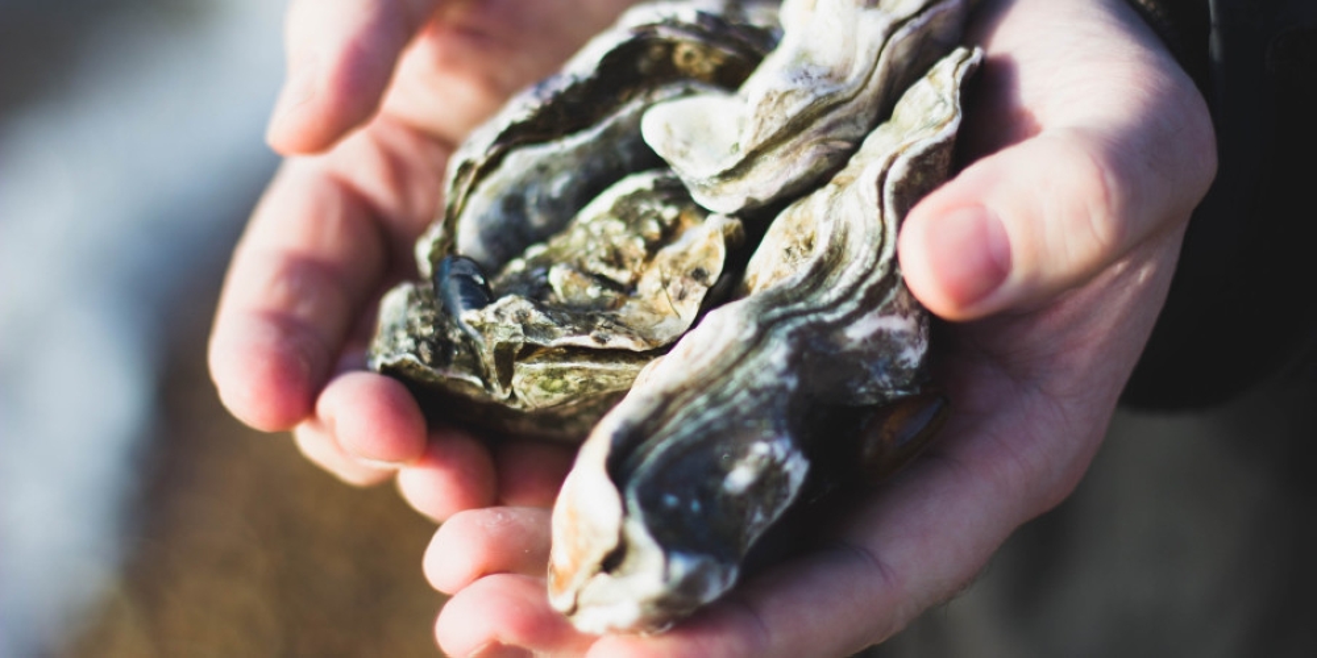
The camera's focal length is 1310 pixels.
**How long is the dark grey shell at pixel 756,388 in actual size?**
Estimated 10.5cm.

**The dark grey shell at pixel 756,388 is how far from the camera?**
It's about 19.6cm away.

